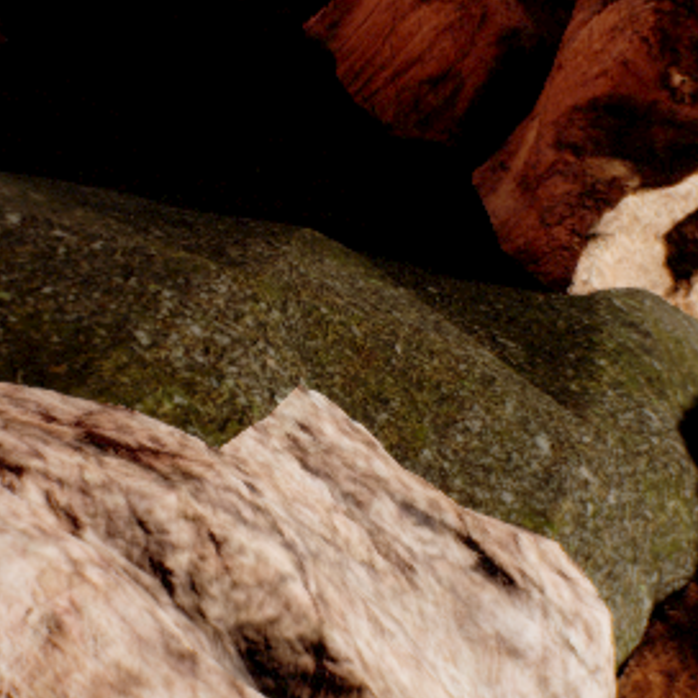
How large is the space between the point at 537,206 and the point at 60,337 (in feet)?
14.3

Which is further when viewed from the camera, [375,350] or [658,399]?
[658,399]

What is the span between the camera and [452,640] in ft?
11.2

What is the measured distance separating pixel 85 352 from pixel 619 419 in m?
3.15

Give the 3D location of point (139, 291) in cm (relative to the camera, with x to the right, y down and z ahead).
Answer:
(-113, -30, 437)

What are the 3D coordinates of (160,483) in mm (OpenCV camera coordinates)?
(-655, 472, 2794)

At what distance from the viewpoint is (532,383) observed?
516 cm

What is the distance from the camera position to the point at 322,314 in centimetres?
475

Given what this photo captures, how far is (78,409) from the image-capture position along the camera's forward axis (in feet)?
11.0

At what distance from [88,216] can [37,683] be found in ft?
13.8

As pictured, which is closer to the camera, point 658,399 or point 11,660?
point 11,660

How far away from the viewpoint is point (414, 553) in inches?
143

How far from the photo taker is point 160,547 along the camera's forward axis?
2598mm

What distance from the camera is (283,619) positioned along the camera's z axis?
2571 millimetres

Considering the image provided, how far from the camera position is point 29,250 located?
179 inches

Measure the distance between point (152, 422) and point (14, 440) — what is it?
622mm

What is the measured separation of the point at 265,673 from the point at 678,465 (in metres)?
3.40

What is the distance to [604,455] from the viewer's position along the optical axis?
476cm

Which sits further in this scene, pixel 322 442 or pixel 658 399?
pixel 658 399

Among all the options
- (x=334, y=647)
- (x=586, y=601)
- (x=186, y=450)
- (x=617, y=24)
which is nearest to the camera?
(x=334, y=647)

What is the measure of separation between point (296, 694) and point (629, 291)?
16.6ft

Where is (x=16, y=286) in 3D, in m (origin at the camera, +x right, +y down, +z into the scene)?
(-1.72, -0.31, 4.20)

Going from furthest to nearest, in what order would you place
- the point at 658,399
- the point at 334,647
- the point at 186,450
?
the point at 658,399
the point at 186,450
the point at 334,647
